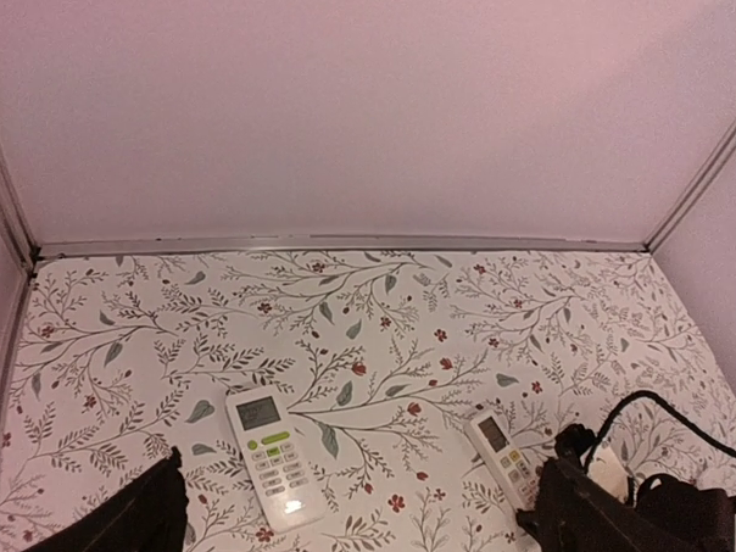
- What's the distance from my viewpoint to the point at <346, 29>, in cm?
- 35.9 centimetres.
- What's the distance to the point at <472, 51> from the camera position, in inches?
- 15.9 inches.
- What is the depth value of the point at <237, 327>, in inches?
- 17.3 inches.
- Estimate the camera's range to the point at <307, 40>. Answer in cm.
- 35.9 centimetres.
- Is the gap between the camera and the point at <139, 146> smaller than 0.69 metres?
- Yep.
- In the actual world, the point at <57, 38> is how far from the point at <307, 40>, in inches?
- 9.8 inches.
